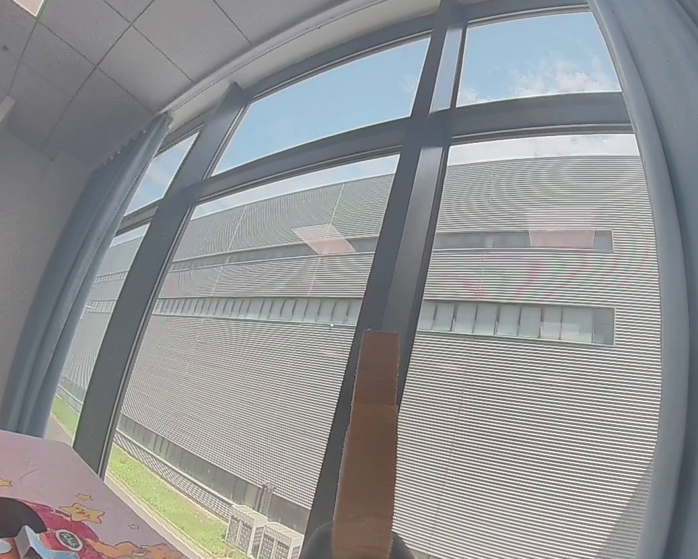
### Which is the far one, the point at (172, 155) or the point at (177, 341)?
the point at (172, 155)

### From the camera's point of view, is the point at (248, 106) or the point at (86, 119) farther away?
the point at (86, 119)

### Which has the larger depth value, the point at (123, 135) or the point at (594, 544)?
the point at (123, 135)

